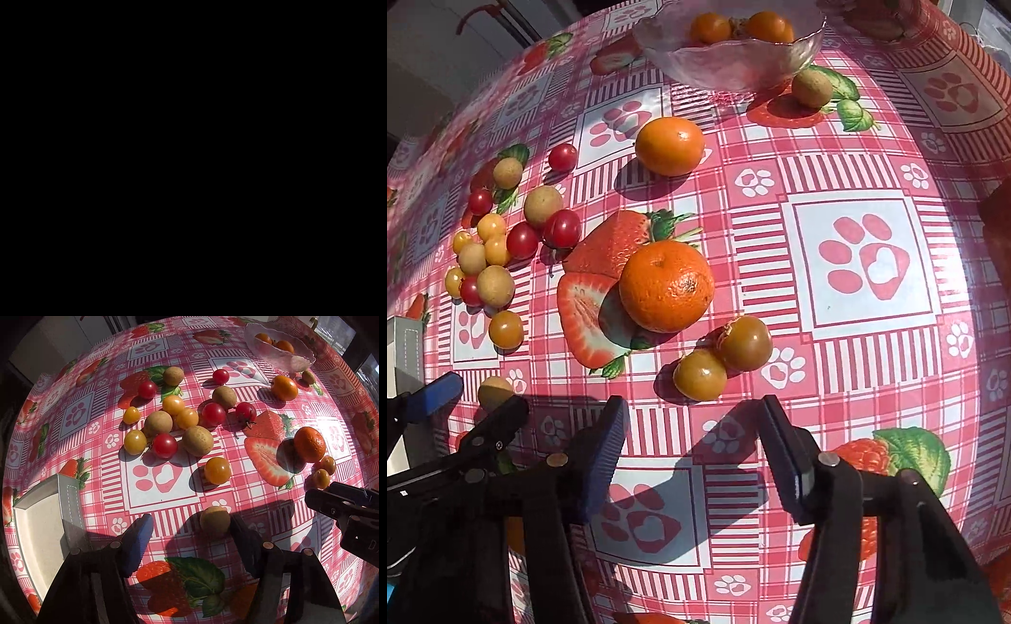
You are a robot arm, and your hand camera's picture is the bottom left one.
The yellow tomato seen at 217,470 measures 2.3cm across.
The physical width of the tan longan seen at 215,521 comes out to 2.4cm.
